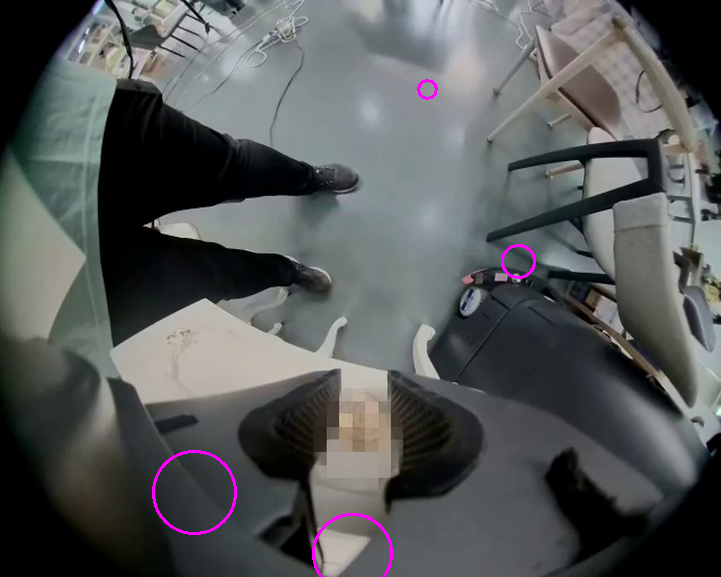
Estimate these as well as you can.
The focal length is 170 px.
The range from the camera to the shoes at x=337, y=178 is 606 millimeters.
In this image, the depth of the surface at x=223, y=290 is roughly 404 millimeters.
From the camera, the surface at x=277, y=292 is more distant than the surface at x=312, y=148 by 241 millimeters.
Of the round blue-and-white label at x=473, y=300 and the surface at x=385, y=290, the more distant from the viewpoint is the surface at x=385, y=290.
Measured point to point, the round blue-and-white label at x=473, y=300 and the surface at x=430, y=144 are 667 millimeters apart.
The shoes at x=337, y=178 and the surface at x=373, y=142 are 225 millimeters apart.
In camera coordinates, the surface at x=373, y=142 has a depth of 582 millimeters.
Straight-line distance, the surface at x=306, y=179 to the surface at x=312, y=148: 227 millimeters.
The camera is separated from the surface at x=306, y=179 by 556 millimeters.
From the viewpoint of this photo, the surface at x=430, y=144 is 551 millimeters away.
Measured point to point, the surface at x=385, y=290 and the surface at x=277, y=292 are 569 millimeters apart.
